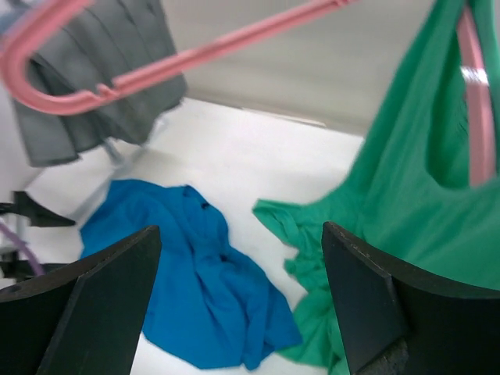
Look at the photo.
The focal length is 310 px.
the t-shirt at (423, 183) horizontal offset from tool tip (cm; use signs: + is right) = +17.4
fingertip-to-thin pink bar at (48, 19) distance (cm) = 20.7
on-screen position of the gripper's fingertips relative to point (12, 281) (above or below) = above
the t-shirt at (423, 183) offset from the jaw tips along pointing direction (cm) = 11.6
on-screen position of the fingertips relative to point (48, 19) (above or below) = below
